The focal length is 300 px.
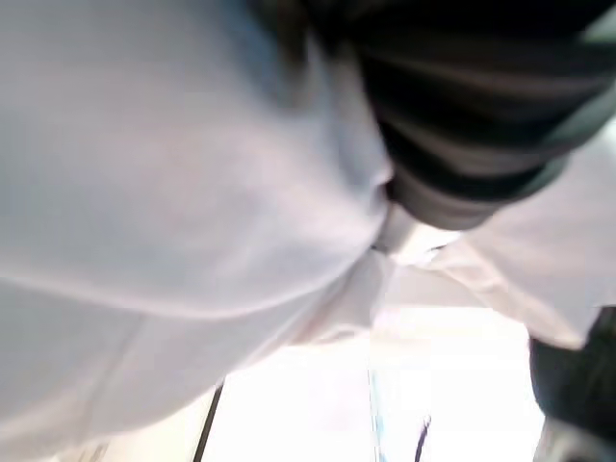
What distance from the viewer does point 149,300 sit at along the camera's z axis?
76 millimetres

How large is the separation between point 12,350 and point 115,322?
0.86 inches

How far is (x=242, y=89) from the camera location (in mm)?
64

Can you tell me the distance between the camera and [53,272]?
62 millimetres

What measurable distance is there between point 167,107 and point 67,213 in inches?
1.34

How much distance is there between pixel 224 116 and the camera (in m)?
0.074

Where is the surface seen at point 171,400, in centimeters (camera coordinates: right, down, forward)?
(-5.3, 5.7, 11.0)

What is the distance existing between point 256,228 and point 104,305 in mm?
44

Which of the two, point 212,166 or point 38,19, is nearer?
point 38,19

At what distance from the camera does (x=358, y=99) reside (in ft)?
0.240

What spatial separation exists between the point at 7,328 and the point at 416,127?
10.5 centimetres

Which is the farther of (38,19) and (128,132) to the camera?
(128,132)

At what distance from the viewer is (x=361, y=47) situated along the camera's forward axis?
0.208ft

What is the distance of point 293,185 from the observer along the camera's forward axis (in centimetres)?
7.7

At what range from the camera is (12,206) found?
0.172ft

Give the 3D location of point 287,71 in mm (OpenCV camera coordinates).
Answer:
(-6, -39, 65)

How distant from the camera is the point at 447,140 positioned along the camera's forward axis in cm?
6.5

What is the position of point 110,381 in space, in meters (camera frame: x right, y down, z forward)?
(-0.065, 0.043, 0.095)

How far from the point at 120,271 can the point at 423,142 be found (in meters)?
0.077
